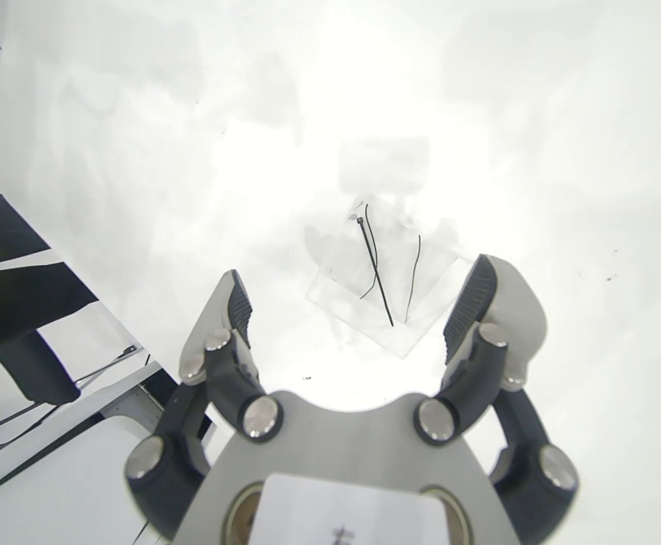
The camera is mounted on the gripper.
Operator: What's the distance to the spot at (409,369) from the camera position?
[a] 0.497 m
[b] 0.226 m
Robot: b
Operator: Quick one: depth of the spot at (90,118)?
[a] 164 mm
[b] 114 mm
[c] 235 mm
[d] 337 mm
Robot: c
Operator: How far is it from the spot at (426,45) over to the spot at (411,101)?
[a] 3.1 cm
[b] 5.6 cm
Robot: a
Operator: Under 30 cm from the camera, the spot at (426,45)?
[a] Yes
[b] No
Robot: a
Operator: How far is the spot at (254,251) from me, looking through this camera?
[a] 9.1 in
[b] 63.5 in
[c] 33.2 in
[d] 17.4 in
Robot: a
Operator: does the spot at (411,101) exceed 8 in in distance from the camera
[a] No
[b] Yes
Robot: a
